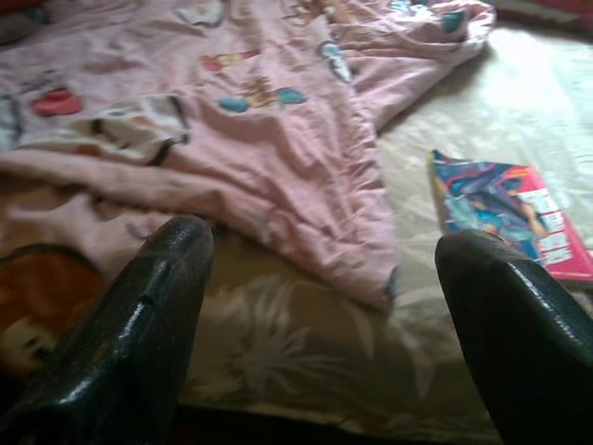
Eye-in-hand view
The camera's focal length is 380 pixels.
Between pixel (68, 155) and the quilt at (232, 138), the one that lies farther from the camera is the quilt at (232, 138).
